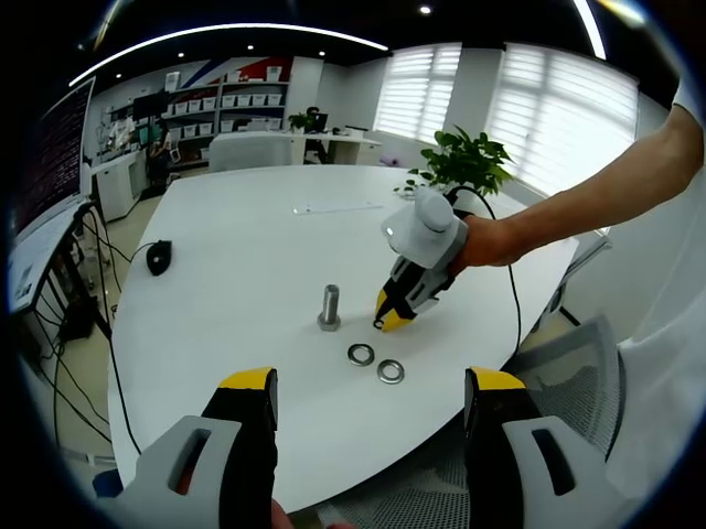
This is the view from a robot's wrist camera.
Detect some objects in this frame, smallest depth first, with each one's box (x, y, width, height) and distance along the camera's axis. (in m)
- silver metal bolt: [318, 284, 23, 48], 0.314 m
- green potted plant: [394, 126, 118, 70], 0.844 m
- green potted plant: [288, 112, 25, 19], 2.688 m
- white window blind: [374, 43, 87, 100], 3.010 m
- white storage bin: [199, 122, 14, 14], 3.089 m
- white storage bin: [237, 95, 13, 12], 3.182 m
- white storage bin: [267, 94, 14, 12], 3.491 m

